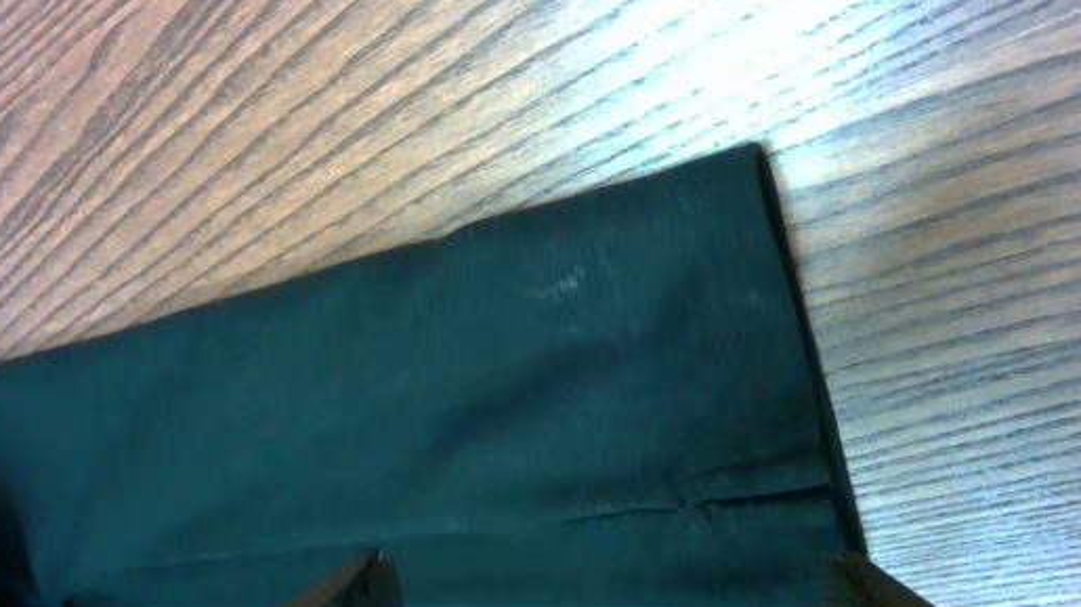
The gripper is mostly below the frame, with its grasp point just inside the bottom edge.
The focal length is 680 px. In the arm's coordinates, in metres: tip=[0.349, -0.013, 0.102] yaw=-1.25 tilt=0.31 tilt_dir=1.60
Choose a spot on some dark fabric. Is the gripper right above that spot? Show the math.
Dark fabric: pixel (515, 404)
Spot straight below the gripper: (719, 339)
Error right in the picture ≈ -0.064 m
Error up in the picture ≈ -0.029 m
Picture right, in the arm's axes = (cos(yaw), sin(yaw)) = (cos(-1.25), sin(-1.25)) = (0.315, -0.949)
Picture up, in the arm's axes = (-sin(yaw), cos(yaw)) = (0.949, 0.315)
Move = error right * picture right + error up * picture up = -0.064 * (0.315, -0.949) + (-0.029) * (0.949, 0.315) = (-0.048, 0.052) m
Goal = tip + move = (0.349, -0.013) + (-0.048, 0.052) = (0.301, 0.039) m
Distance to move = sqrt((-0.048)^2 + 0.052^2) = 0.071 m
Lined up (within 0.02 m)? 0.071 >= 0.02, so no
